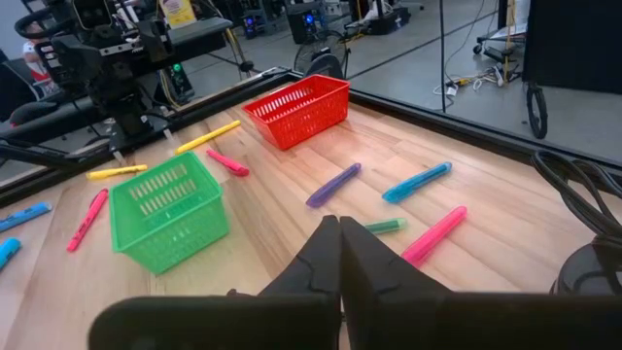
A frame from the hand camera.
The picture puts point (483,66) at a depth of 272 cm.
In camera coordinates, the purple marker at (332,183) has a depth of 37 cm.
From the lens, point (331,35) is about 506 cm away.
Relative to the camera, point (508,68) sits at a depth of 244 cm.
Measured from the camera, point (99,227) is 44 cm away.
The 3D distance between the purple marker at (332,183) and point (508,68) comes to 273 cm.
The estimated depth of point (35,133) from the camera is 87 cm.
